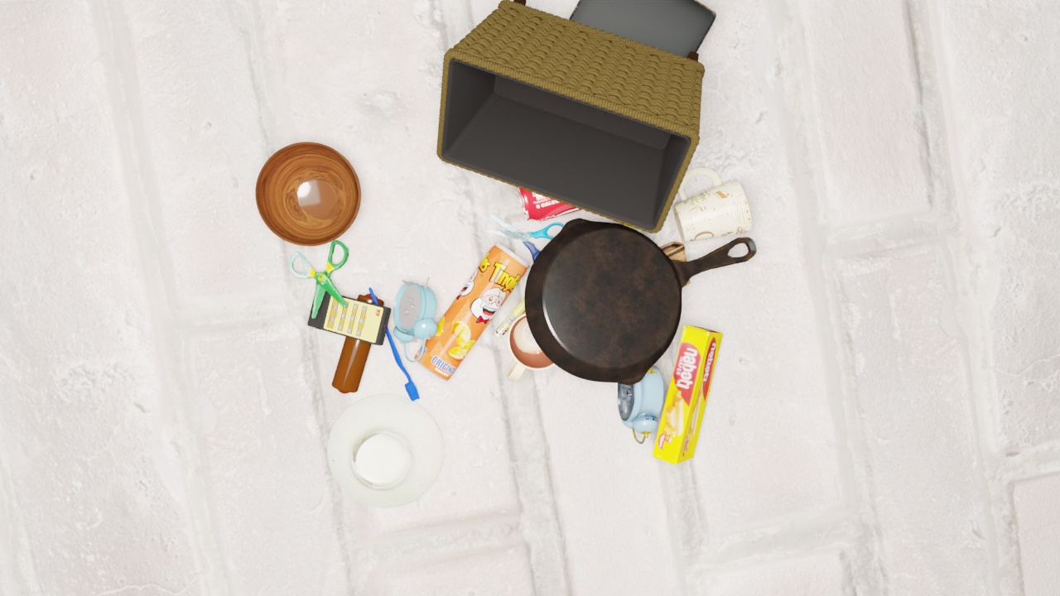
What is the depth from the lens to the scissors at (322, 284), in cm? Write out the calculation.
Edge pixels: (337, 240), (311, 318)
True size across the line of sight ≈ 12.2 cm
Size in the image = √((337 - 311)² + (318 - 240)²) = 82 px
Focal length ≈ 760 px
Depth = focal length × true size / size in the image = 760 × 12.2 / 82 = 113.1 cm
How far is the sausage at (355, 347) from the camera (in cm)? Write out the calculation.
Edge pixels: (377, 298), (347, 393)
True size across the line of sight ≈ 14.9 cm
Size in the image = √((377 - 347)² + (393 - 298)²) = 100 px
Depth = focal length × true size / size in the image = 760 × 14.9 / 100 = 113.2 cm
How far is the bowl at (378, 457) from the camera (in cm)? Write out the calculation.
Edge pixels: (326, 451), (444, 451)
True size across the line of sight ≈ 17.5 cm
Size in the image = 444 - 326 = 118 px
Depth = focal length × true size / size in the image = 760 × 17.5 / 118 = 112.7 cm
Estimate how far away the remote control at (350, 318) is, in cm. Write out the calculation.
Edge pixels: (308, 317), (384, 339)
True size across the line of sight ≈ 11.7 cm
Size in the image = √((384 - 308)² + (339 - 317)²) = 79 px
Depth = focal length × true size / size in the image = 760 × 11.7 / 79 = 112.6 cm
